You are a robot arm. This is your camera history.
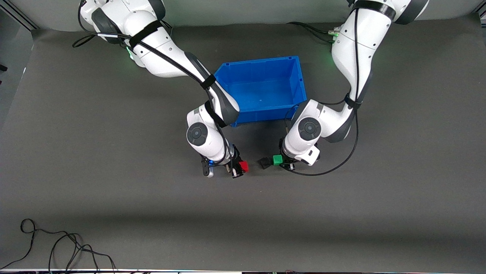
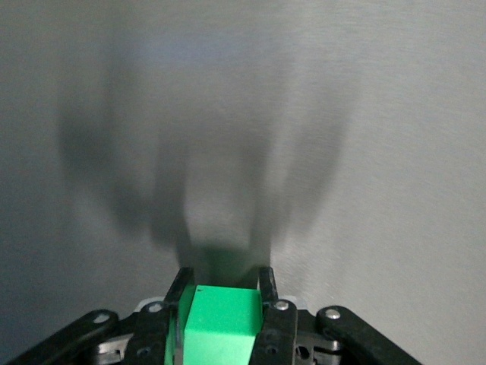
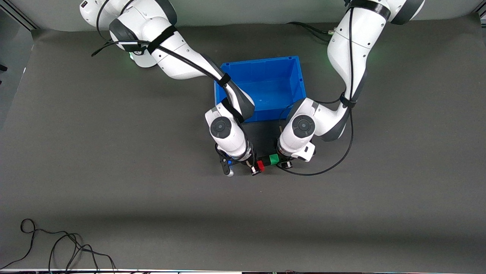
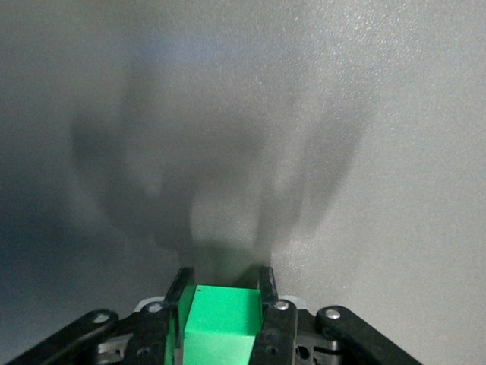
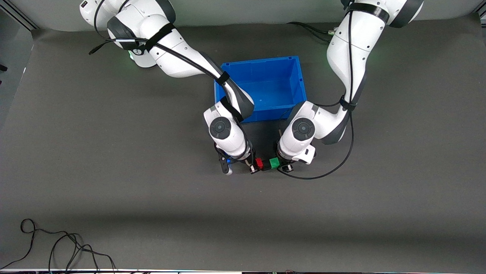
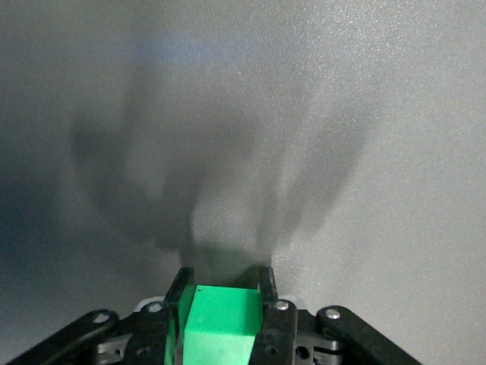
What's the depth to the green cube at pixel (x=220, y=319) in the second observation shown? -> 0.132 m
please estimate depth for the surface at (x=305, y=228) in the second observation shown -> 0.157 m
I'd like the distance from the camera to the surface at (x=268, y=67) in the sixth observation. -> 0.135 m
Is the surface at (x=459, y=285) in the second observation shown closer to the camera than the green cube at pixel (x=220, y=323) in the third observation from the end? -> no
